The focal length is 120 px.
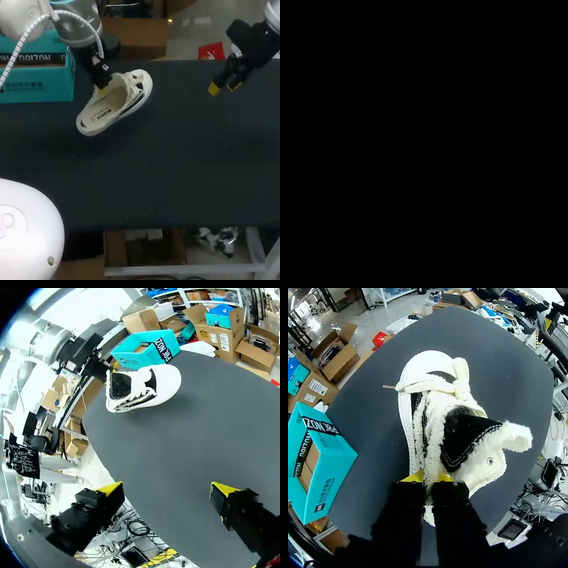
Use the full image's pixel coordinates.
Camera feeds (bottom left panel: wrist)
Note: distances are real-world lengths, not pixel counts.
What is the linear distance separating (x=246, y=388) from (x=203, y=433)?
250mm

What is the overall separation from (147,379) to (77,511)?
274 mm

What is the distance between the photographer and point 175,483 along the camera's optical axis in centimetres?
32.6

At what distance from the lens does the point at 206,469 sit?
29.2 cm

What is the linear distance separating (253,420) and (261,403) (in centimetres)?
8.3

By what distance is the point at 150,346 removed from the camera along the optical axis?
442mm

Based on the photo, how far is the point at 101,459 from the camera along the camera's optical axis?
53.7 cm

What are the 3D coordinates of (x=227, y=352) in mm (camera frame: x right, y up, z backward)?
(962, 950, -981)

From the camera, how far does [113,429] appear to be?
0.560 metres

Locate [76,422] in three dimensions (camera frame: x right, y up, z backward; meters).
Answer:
(-1.151, 0.106, -2.005)

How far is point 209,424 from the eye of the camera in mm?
334

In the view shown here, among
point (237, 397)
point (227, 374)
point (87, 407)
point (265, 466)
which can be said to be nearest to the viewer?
point (265, 466)

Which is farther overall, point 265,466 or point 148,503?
point 148,503

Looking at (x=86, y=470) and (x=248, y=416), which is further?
(x=86, y=470)

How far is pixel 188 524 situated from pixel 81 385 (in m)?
1.499

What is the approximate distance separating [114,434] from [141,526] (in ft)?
3.187

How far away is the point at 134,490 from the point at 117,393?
319 millimetres

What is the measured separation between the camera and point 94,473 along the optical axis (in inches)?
64.44

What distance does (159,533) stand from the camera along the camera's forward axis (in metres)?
0.282

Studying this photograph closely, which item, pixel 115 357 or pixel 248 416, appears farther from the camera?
pixel 115 357

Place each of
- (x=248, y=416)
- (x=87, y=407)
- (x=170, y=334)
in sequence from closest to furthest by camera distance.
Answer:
1. (x=248, y=416)
2. (x=170, y=334)
3. (x=87, y=407)

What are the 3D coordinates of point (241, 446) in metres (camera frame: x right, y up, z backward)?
(0.281, -0.048, -0.256)

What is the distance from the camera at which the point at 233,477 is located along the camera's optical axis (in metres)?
0.239
